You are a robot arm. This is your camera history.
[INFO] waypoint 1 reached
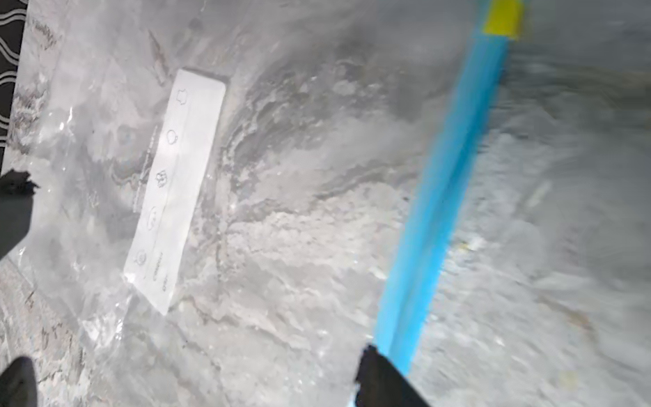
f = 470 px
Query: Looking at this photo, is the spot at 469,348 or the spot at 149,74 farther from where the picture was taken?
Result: the spot at 149,74
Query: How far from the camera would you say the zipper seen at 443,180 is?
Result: approx. 19.9cm
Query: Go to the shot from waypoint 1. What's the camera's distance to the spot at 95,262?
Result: approx. 33.7cm
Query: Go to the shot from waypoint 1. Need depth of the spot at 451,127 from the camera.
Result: approx. 19.7cm
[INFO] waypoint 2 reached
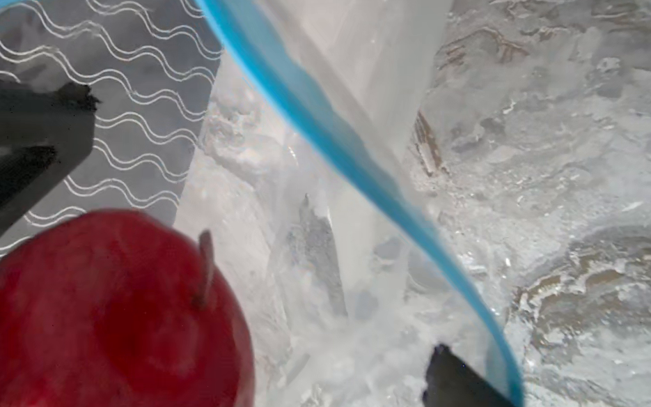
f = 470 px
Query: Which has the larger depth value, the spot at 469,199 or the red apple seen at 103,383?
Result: the spot at 469,199
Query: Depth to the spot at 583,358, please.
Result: approx. 27.4cm
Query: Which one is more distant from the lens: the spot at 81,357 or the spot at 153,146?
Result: the spot at 153,146
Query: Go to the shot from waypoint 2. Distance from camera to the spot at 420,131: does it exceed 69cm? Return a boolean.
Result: false
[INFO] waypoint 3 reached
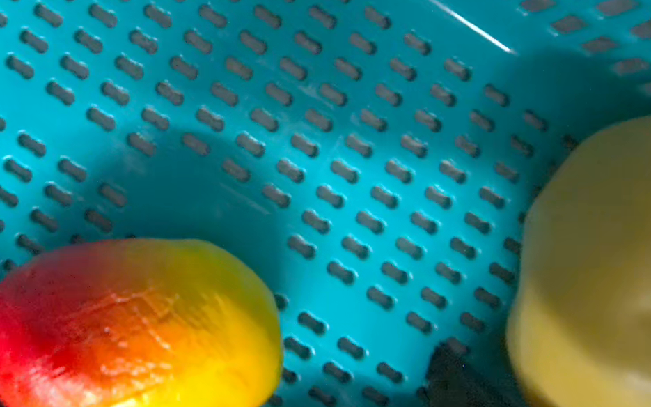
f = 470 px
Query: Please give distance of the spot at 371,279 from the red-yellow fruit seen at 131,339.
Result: approx. 8.4cm
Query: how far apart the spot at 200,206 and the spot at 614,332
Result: approx. 10.9cm
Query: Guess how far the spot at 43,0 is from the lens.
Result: approx. 12.3cm
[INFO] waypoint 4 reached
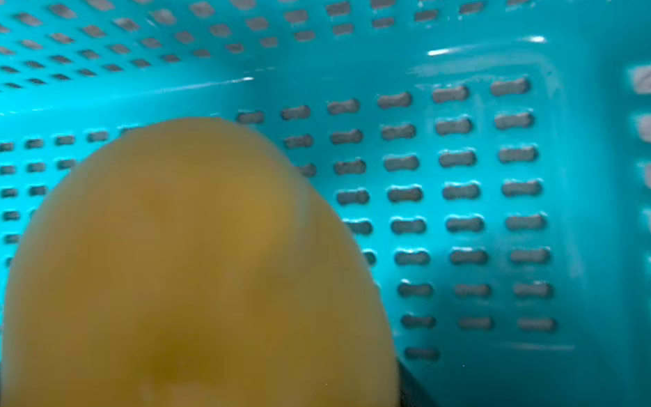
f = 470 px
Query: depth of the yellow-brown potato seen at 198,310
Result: approx. 6.5cm
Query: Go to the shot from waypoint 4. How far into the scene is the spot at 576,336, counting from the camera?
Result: approx. 15.9cm
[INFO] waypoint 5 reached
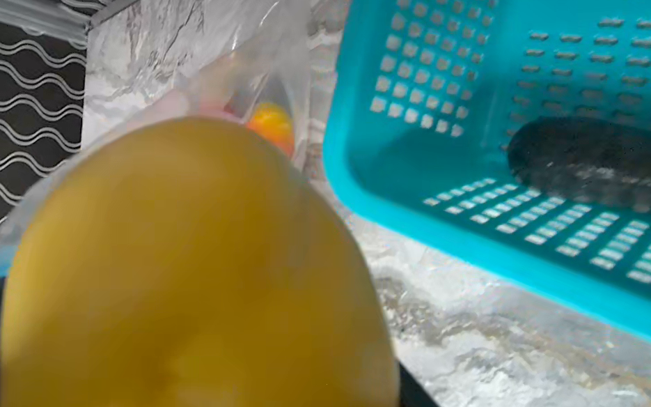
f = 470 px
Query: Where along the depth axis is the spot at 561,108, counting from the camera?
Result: approx. 29.6cm
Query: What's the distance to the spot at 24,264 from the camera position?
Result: approx. 6.7cm
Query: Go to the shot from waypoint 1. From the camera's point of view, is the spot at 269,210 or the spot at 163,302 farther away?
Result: the spot at 163,302
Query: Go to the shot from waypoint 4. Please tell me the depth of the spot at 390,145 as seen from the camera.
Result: approx. 15.4cm
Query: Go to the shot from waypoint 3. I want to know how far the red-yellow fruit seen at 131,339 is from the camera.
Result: approx. 10.8cm
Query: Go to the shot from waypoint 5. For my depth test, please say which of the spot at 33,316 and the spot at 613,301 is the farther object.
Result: the spot at 613,301
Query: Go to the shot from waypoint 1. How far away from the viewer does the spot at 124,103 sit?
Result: approx. 33.0cm
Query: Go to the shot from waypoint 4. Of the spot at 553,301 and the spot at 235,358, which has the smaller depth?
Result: the spot at 235,358
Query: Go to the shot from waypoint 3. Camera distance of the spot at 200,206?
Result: approx. 15.0cm
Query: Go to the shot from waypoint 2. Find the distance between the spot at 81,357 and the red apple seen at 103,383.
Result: approx. 0.6cm
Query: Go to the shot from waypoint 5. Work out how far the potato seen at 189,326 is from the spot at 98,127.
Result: approx. 59.8cm
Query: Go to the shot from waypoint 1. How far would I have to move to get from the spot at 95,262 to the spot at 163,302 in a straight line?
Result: approx. 8.8cm
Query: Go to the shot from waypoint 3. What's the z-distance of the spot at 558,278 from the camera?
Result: approx. 14.6cm
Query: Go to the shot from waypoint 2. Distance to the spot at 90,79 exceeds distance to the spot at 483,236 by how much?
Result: approx. 18.3cm
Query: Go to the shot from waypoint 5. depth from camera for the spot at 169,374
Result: approx. 6.4cm
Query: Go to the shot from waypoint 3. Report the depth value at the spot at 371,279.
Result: approx. 16.9cm
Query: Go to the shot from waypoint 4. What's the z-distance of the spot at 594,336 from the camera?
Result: approx. 15.8cm
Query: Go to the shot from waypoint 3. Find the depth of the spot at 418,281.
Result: approx. 17.4cm
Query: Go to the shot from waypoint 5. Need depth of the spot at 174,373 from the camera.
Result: approx. 6.4cm
